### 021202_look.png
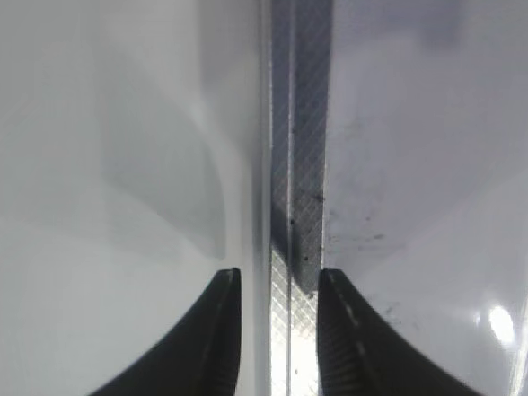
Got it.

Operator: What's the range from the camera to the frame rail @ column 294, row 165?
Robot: roughly 119 mm
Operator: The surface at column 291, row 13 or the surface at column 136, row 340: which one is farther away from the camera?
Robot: the surface at column 136, row 340
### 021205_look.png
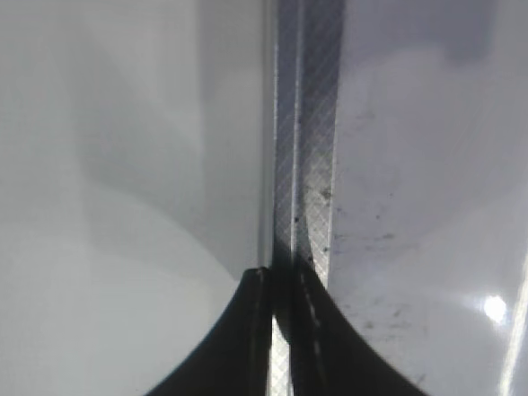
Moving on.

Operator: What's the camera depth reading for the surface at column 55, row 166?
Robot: roughly 105 mm
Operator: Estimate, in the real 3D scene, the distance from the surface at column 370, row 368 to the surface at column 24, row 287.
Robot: roughly 88 mm
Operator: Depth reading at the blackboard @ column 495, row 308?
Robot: roughly 134 mm
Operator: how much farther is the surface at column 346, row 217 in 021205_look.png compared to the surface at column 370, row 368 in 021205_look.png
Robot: roughly 43 mm
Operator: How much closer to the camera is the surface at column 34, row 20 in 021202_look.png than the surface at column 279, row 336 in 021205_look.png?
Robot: 24 mm
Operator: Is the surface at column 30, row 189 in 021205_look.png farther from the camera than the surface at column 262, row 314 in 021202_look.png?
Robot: no
